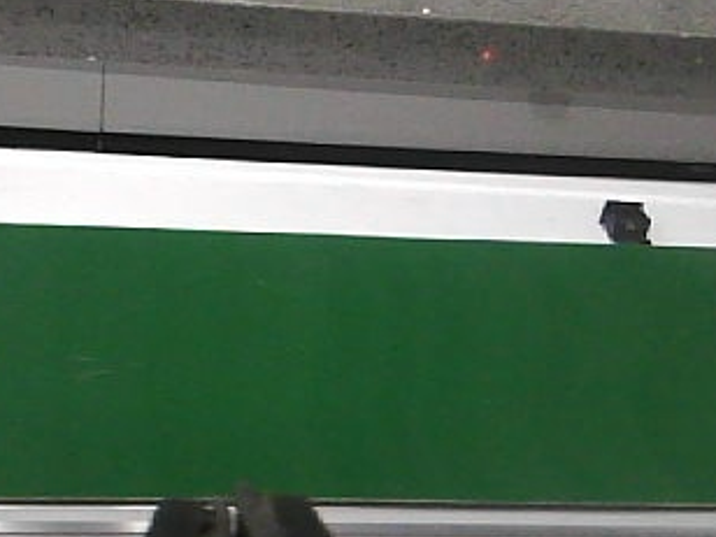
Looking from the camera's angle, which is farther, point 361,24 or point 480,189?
point 480,189

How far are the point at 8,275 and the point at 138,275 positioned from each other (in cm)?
5.0

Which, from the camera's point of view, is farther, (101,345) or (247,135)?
(247,135)

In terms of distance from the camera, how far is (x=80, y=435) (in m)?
0.365

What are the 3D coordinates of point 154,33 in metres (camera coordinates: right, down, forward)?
(-0.108, -0.125, 0.603)

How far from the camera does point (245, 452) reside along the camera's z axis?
37.2cm

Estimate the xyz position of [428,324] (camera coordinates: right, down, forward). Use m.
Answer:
(0.027, 0.022, 0.444)

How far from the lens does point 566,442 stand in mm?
403

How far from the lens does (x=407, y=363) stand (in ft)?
1.386

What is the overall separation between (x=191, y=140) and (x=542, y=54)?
0.656 feet

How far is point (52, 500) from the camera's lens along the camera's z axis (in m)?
0.341

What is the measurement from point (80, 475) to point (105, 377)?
47 mm

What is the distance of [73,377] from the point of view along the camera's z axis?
1.267ft

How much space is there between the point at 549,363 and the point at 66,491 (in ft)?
0.621

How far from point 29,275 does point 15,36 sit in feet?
0.704

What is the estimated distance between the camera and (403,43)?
0.626m

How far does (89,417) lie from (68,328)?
47mm

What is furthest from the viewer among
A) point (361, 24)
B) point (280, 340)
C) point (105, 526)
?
point (361, 24)

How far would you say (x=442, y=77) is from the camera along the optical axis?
0.643 meters

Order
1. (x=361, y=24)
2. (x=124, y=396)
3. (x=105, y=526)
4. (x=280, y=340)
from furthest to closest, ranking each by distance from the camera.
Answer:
1. (x=361, y=24)
2. (x=280, y=340)
3. (x=124, y=396)
4. (x=105, y=526)

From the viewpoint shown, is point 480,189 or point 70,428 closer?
point 70,428

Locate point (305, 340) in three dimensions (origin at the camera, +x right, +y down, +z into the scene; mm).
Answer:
(-19, 27, 424)

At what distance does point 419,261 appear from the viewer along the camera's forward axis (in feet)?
1.566
